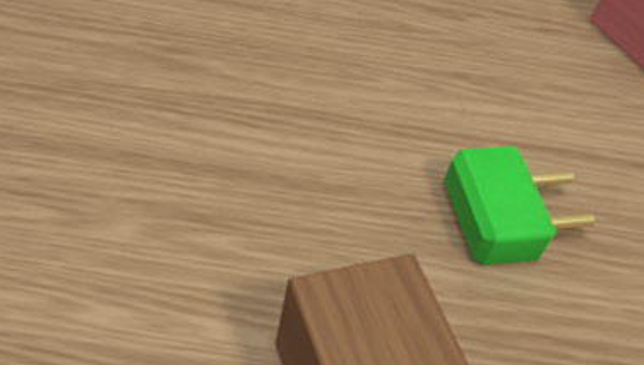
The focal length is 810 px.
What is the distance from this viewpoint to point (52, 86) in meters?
0.300

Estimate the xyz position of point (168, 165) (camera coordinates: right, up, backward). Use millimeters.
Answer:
(-54, 6, -283)

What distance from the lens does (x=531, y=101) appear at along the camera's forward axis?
33.2 cm

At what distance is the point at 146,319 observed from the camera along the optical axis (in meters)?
0.242

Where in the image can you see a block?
(367, 352)

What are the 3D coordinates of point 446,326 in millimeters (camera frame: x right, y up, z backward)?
(33, -38, -213)

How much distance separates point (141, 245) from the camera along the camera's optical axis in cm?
25.9

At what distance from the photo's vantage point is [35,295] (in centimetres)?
24.2

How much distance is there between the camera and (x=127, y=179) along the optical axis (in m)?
0.277

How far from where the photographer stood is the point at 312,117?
0.309 m

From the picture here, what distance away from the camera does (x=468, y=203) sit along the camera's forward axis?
10.80 inches

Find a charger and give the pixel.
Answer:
(504, 204)
